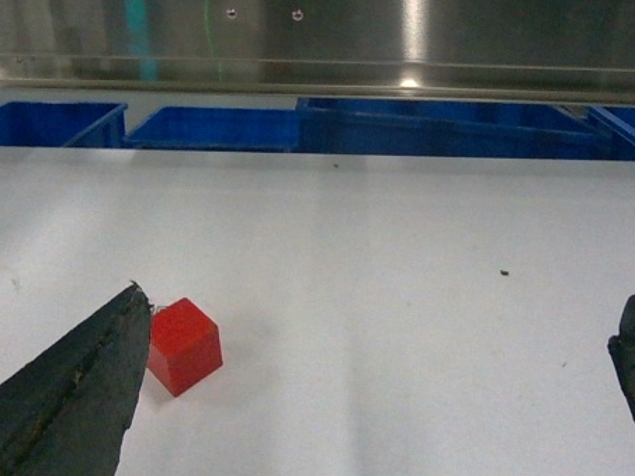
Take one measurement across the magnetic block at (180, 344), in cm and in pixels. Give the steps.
Real size ≈ 4.9 cm
Edge pixels: (157, 310), (203, 377)
Size in pixels = sqrt((203 - 157)^2 + (377 - 310)^2) = 81 px
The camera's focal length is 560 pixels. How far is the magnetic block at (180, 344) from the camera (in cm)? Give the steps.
Depth = focal length * real size / size in pixels = 560 * 4.9 / 81 = 33.9 cm
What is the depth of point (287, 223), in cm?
48.4
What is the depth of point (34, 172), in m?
0.549
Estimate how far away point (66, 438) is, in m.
0.073
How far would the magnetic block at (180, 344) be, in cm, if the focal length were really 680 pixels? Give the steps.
Depth = focal length * real size / size in pixels = 680 * 4.9 / 81 = 41.1 cm
